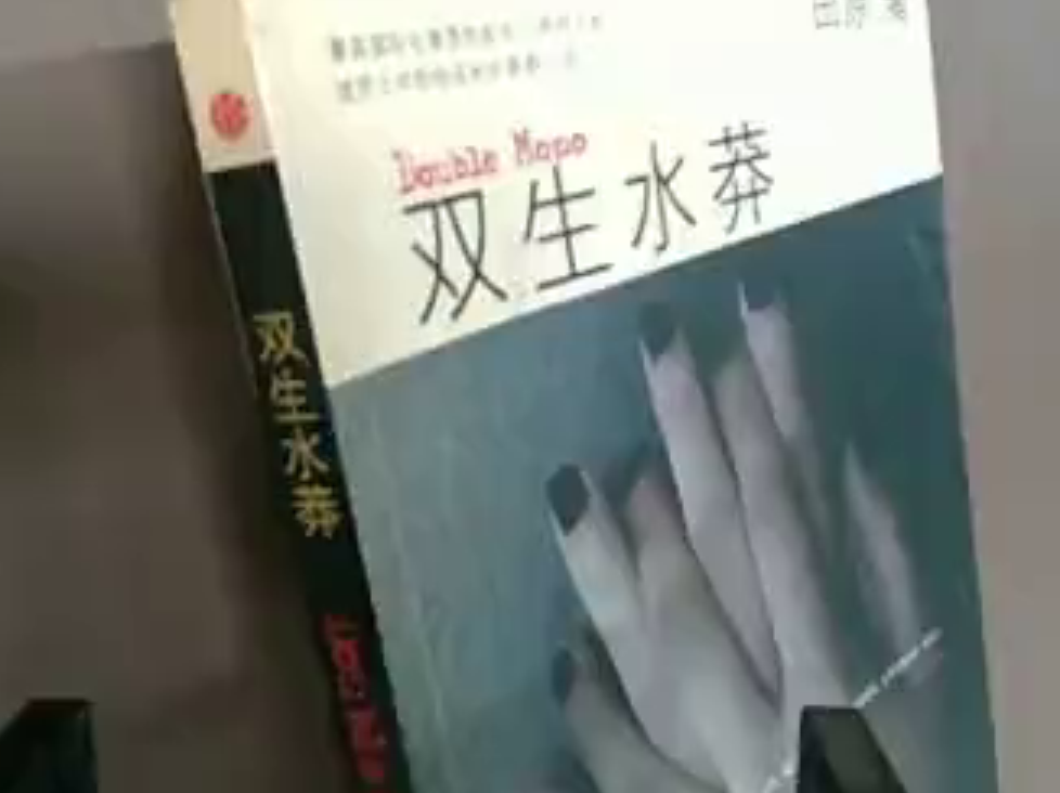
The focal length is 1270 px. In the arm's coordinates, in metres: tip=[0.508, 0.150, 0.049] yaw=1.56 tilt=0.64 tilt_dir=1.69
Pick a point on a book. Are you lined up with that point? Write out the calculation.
Book: at (583, 229)
Spot straight below the gripper: (418, 709)
Gap right in the image ~ 0.034 m
Gap up in the image ~ 0.063 m
Image right, in the arm's axes = (cos(yaw), sin(yaw)) = (cos(1.56), sin(1.56)) = (0.011, 1.000)
Image up, in the arm's axes = (-sin(yaw), cos(yaw)) = (-1.000, 0.011)
Move = gap right * image right + gap up * image up = 0.034 * (0.011, 1.000) + 0.063 * (-1.000, 0.011) = (-0.063, 0.035) m
Target = tip + move = (0.508, 0.150) + (-0.063, 0.035) = (0.445, 0.185) m
Distance to move = sqrt((-0.063)**2 + 0.035**2) = 0.072 m
Lined up (within 0.02 m)? 0.072 >= 0.02, so no
